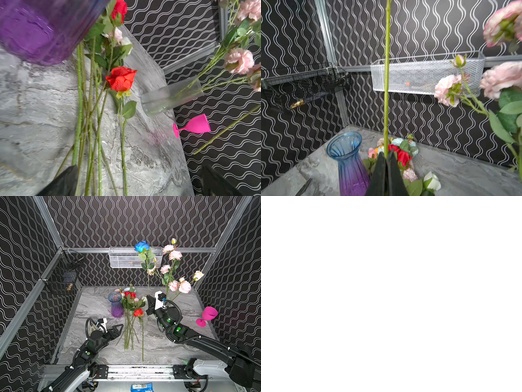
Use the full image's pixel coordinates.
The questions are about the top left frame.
the red rose at column 121, row 79 L-R distance from jaws: 1.5 inches to the left
the red rose at column 121, row 79 ahead of fingertips along the gripper's pointing direction: 8.4 inches
